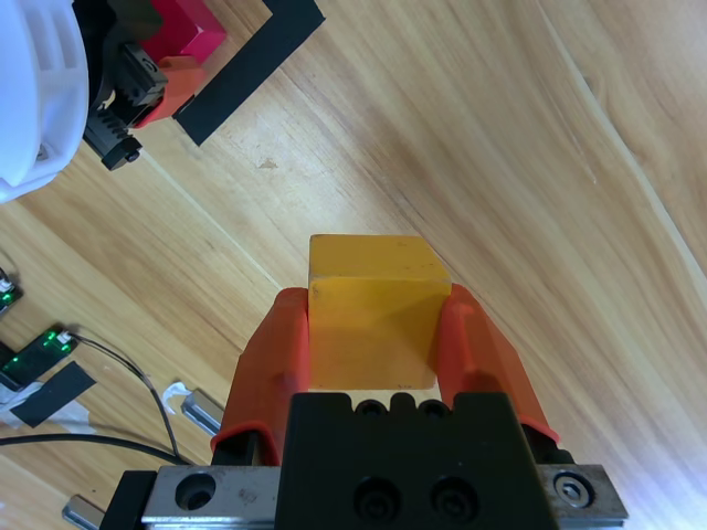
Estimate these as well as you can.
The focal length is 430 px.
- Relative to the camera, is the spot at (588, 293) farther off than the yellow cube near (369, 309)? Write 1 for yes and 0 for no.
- 1
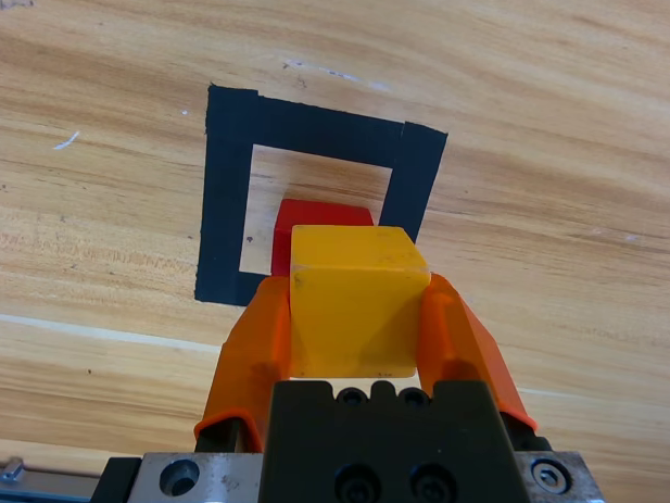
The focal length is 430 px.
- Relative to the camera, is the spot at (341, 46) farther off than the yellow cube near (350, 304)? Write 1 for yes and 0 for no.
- 1
